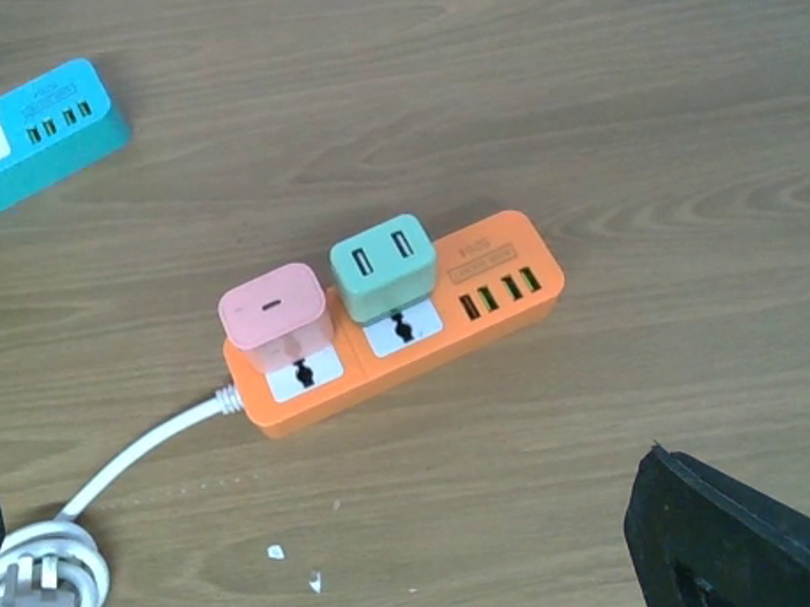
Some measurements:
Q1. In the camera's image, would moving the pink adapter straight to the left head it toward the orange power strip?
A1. no

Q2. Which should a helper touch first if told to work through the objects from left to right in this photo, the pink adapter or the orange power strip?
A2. the pink adapter

